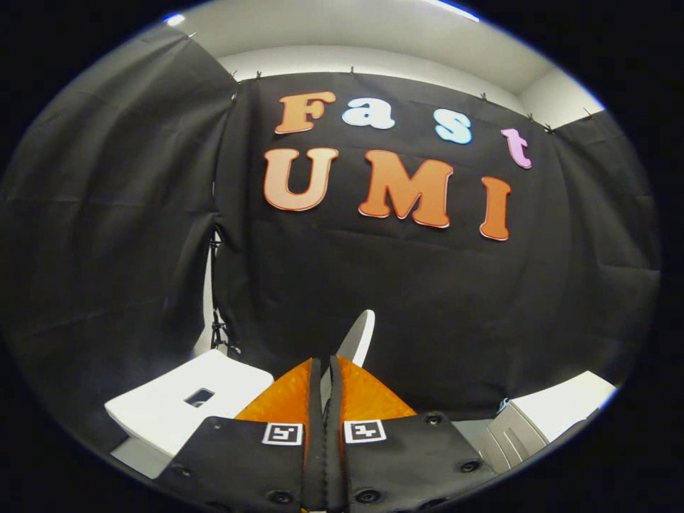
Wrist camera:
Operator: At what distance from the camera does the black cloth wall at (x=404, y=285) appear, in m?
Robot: About 1.025 m from the camera.
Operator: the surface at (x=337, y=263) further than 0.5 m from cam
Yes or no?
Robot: yes
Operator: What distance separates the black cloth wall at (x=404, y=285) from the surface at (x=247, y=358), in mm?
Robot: It's about 1109 mm.
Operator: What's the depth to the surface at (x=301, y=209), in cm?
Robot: 107.7 cm or so.
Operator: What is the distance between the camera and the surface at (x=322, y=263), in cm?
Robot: Roughly 108.2 cm from the viewpoint.
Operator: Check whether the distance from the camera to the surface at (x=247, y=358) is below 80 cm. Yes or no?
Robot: no
